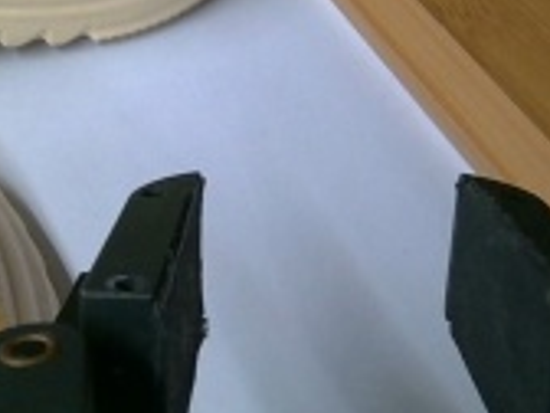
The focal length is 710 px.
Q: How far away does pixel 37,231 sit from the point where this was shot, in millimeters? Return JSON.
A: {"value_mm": 216}
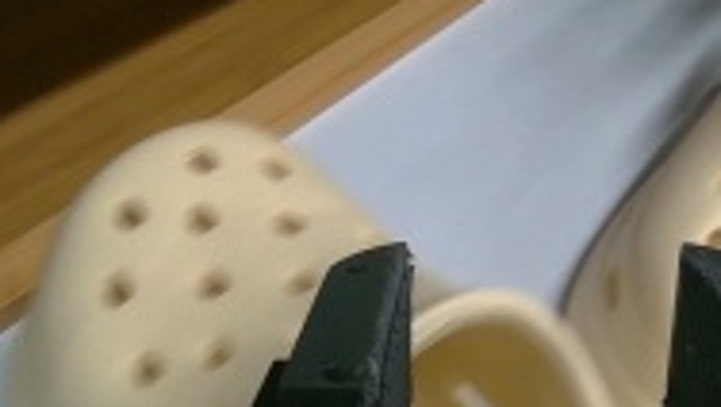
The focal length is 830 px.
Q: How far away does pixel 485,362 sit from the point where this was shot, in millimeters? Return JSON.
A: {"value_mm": 166}
